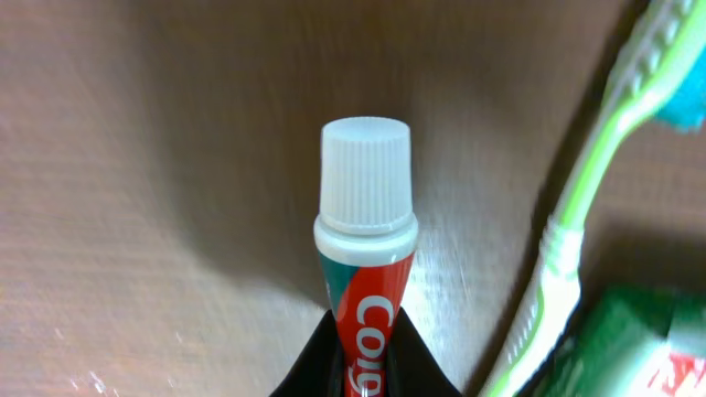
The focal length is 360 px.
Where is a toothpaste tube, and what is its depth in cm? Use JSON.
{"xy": [366, 227], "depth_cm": 6.5}
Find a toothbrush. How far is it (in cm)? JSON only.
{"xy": [655, 87], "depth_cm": 6.4}
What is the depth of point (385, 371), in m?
0.076
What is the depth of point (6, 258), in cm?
9.0
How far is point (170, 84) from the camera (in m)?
0.072
